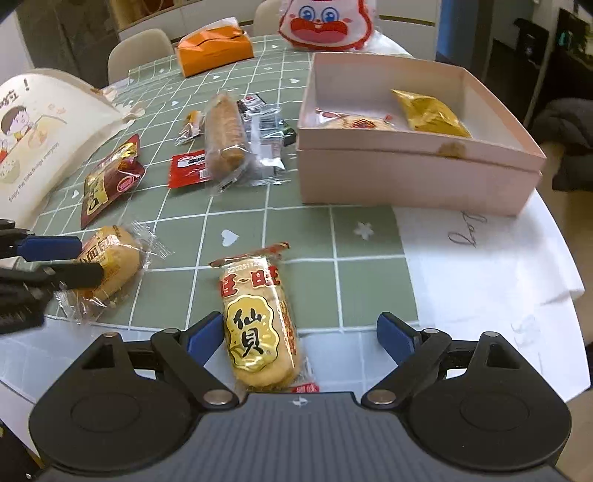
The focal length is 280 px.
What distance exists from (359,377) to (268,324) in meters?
0.06

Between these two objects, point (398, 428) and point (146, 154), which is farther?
point (146, 154)

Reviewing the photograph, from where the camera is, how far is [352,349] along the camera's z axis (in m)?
0.15

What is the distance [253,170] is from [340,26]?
0.43 m

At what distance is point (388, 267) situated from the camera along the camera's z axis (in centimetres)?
18.1

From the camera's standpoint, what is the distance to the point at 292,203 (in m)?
0.22

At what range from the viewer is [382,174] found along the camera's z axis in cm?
18.7

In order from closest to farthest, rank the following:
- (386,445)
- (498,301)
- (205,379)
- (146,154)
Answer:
(386,445)
(205,379)
(498,301)
(146,154)

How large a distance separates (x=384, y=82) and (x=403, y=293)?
0.27 meters

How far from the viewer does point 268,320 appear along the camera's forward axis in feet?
0.47

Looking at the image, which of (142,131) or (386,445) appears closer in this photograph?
(386,445)

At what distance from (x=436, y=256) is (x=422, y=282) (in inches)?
1.01

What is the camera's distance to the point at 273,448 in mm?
41

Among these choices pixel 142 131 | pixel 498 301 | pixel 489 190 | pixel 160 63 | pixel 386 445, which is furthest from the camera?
pixel 160 63

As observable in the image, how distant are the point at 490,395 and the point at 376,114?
0.32 meters

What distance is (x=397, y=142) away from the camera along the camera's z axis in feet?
0.54

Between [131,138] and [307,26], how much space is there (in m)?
0.41

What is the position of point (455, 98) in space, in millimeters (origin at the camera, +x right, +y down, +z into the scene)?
(203, -200, 280)

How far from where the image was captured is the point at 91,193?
0.825ft

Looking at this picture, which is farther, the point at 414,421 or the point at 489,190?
the point at 489,190

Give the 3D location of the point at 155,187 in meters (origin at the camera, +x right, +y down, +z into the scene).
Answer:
(-0.151, -0.066, 0.254)

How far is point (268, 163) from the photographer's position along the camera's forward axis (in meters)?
0.23

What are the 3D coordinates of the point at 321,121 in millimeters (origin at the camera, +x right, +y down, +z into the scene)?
(22, -140, 278)
